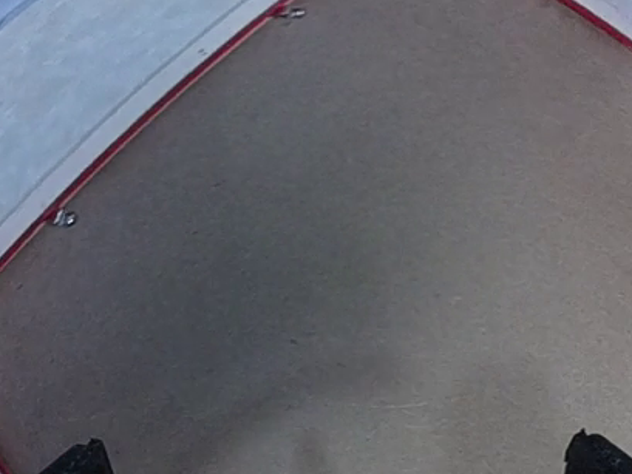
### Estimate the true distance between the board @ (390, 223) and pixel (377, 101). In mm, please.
~69 mm.

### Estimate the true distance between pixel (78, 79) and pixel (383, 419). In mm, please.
~270 mm.

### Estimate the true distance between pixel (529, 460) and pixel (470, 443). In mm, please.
~29 mm.

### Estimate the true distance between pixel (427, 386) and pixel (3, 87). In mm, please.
~327 mm.

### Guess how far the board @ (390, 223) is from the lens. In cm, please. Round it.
~27 cm.

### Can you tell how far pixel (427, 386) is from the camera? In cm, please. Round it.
~24 cm.

